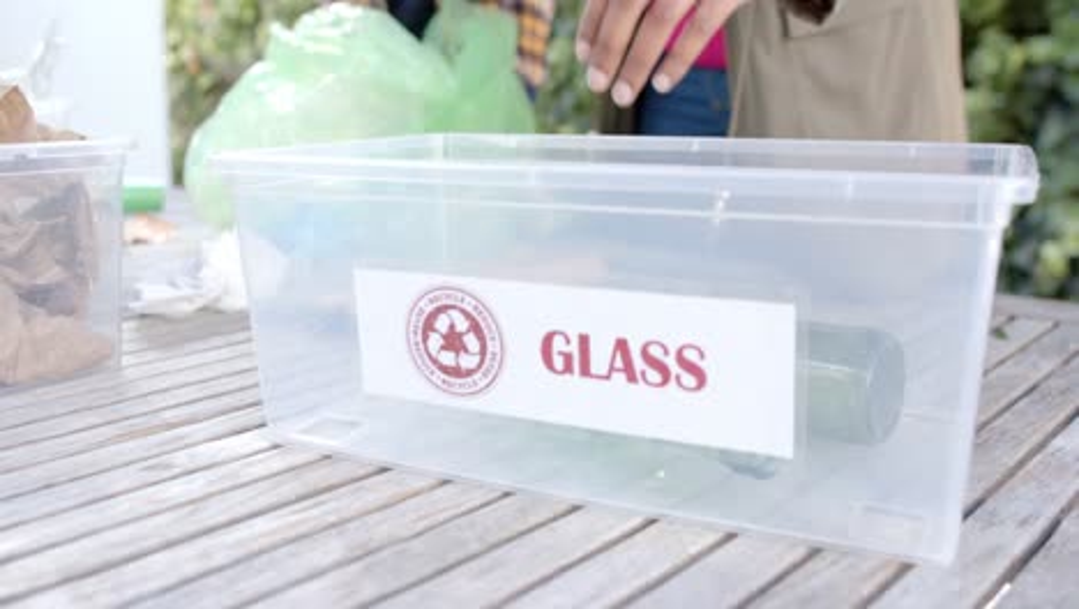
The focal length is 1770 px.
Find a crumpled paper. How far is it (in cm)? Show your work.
Location: (197, 284)
Opposite edges: (134, 312), (240, 264)
Span in the image = √((240 - 134)² + (312 - 264)²) = 116 px
Real span ≈ 9.1 cm
Depth = focal length · real span / span in the image = 1770 · 9.1 / 116 = 138.9 cm
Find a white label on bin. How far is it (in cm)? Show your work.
Location: (586, 356)
Opposite edges: (360, 328), (794, 384)
Span in the image = √((794 - 360)² + (384 - 328)²) = 438 px
Real span ≈ 22.7 cm
Depth = focal length · real span / span in the image = 1770 · 22.7 / 438 = 91.7 cm
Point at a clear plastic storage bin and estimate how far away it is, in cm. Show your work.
Location: (639, 317)
Opposite edges: (252, 282), (978, 351)
Span in the image = √((978 - 252)² + (351 - 282)²) = 729 px
Real span ≈ 37.9 cm
Depth = focal length · real span / span in the image = 1770 · 37.9 / 729 = 92.0 cm
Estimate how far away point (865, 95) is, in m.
1.52
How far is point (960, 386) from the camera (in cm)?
85.4
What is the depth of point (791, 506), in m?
0.90
